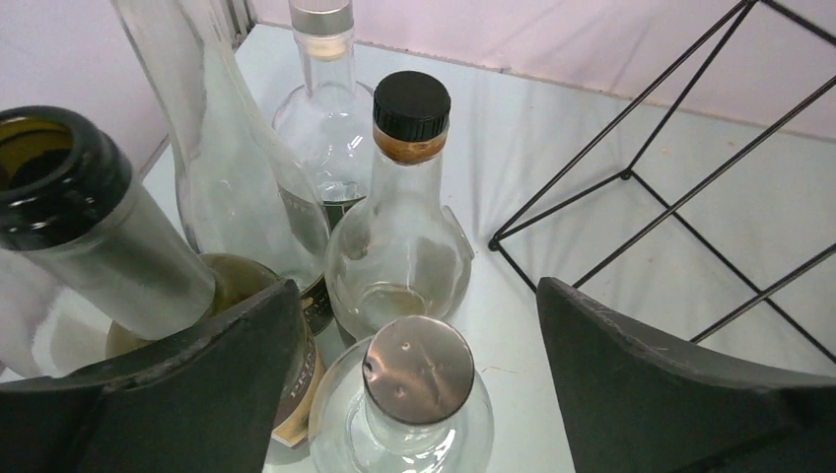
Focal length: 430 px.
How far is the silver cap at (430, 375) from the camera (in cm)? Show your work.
True size ≈ 3.1 cm
Edge pixels: (366, 353), (471, 389)
Apparent size = √((471 - 366)² + (389 - 353)²) = 111 px
Depth = focal length · true size / apparent size = 430 · 3.1 / 111 = 12.0 cm
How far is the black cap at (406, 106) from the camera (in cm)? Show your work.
True size ≈ 2.7 cm
Edge pixels: (374, 106), (450, 106)
Apparent size = 450 - 374 = 76 px
Depth = focal length · true size / apparent size = 430 · 2.7 / 76 = 15.3 cm
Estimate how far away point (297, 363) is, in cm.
17.3
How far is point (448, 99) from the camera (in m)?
0.15
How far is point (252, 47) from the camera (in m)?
0.55
